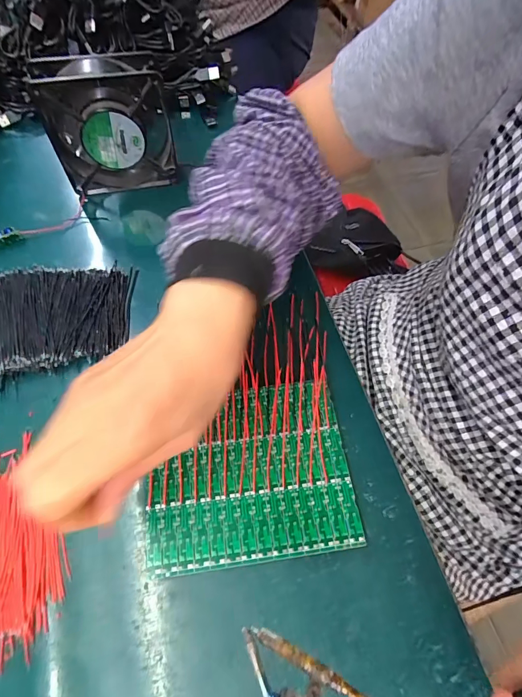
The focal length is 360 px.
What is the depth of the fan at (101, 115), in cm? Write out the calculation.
Edges: (34, 106), (167, 106)
Actual size ≈ 14.2 cm
Size in the image = 167 - 34 = 133 px
Depth = focal length · actual size / size in the image = 360 · 14.2 / 133 = 38.4 cm
